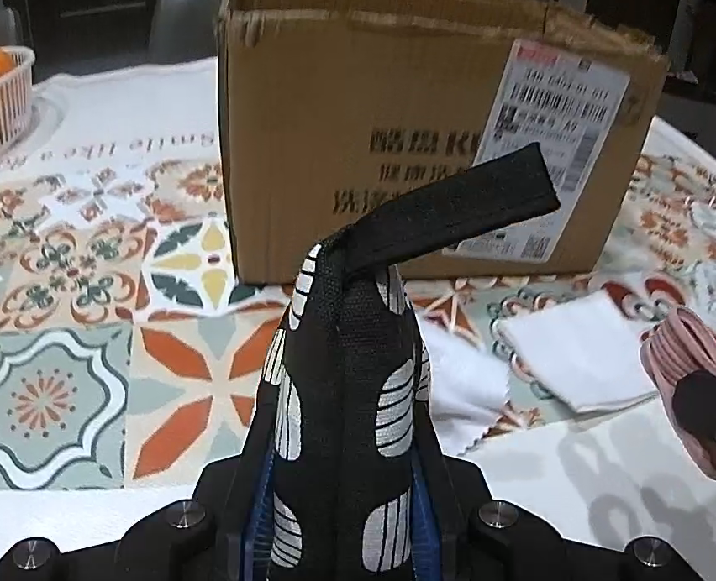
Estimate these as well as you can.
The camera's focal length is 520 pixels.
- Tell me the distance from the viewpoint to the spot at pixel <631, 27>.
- 222.8 cm
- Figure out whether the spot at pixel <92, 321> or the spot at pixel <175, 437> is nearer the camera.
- the spot at pixel <175, 437>
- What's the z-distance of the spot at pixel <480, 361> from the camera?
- 22.0 cm
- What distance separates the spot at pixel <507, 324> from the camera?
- 27.2 cm
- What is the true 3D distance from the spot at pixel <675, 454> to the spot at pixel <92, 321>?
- 31.2 cm
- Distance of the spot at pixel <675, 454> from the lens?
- 21.5 cm
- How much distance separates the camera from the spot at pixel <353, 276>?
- 8.3 cm
